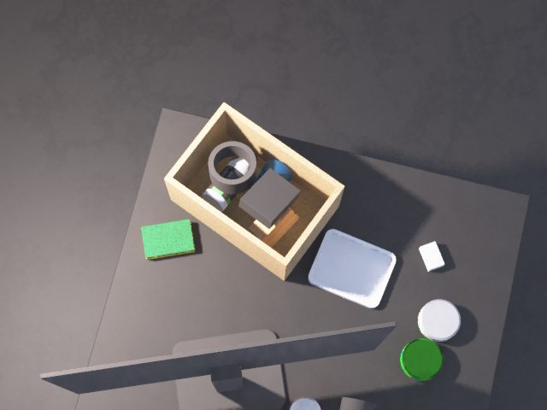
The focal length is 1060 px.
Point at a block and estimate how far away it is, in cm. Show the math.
Location: (432, 256)
Endpoints: (427, 245), (436, 268)
Span in the image = √((436 - 427)² + (268 - 245)²) = 25 px
Real span ≈ 5.4 cm
Distance = focal length · real span / span in the image = 1060 · 5.4 / 25 = 229.0 cm
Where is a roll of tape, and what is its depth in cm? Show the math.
Location: (229, 152)
Endpoints: (232, 141), (232, 193)
Span in the image = 193 - 141 = 52 px
Real span ≈ 10.7 cm
Distance = focal length · real span / span in the image = 1060 · 10.7 / 52 = 218.1 cm
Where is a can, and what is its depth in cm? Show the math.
Location: (421, 360)
Endpoints: (401, 359), (443, 359)
Span in the image = 443 - 401 = 42 px
Real span ≈ 8.6 cm
Distance = focal length · real span / span in the image = 1060 · 8.6 / 42 = 217.0 cm
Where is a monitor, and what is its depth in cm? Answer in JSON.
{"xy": [225, 366], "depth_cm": 192.0}
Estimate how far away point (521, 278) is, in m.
3.121
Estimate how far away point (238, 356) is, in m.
1.819
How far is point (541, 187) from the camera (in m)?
3.188
